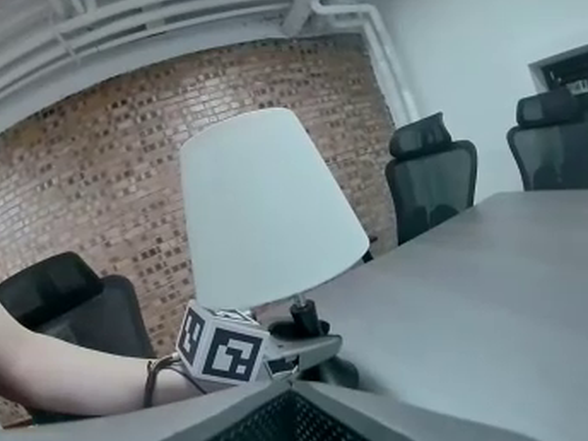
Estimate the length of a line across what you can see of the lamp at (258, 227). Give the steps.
True span ≈ 16.2 cm
Edges: (188, 238), (353, 214)
Apparent span = √((353 − 188)² + (238 − 214)²) = 167 px
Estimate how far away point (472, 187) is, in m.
0.949
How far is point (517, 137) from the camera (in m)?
1.090
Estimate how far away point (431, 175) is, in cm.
111.3
